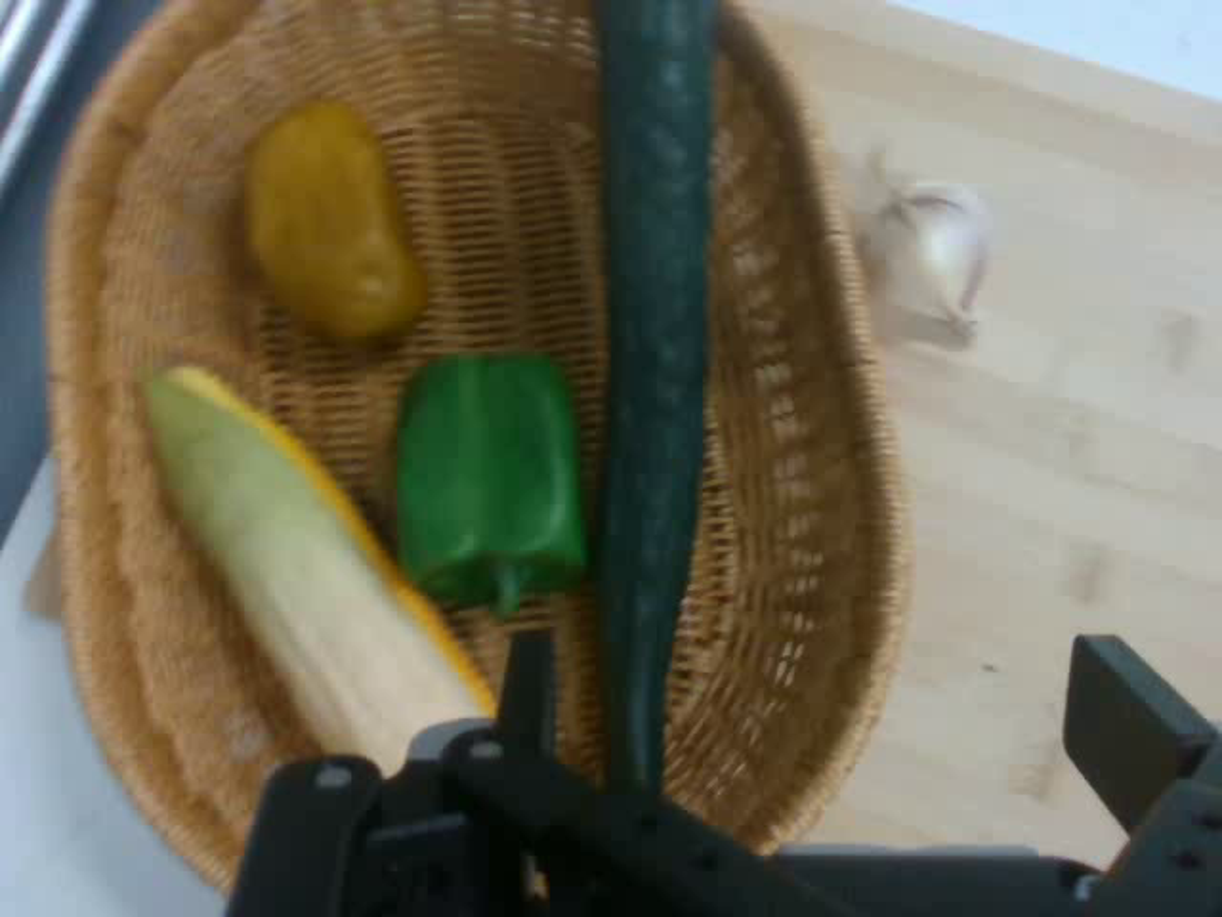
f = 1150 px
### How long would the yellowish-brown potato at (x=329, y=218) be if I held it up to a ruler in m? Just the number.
0.084

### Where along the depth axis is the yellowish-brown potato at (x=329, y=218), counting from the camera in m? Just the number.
0.402

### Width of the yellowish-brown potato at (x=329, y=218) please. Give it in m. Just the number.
0.056

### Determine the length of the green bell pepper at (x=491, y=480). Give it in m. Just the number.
0.089

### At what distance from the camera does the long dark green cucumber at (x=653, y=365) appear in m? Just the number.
0.354

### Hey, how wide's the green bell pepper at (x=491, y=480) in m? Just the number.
0.059

